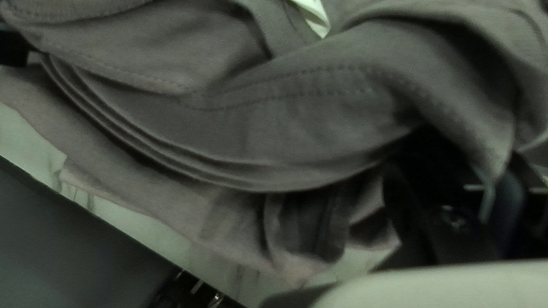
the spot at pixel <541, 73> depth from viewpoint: 0.124 metres.
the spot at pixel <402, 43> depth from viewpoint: 0.133 metres.
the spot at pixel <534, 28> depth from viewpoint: 0.127 metres.
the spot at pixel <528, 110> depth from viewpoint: 0.130 metres.
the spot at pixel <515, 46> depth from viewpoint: 0.124 metres.
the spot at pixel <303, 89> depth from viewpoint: 0.139 metres.
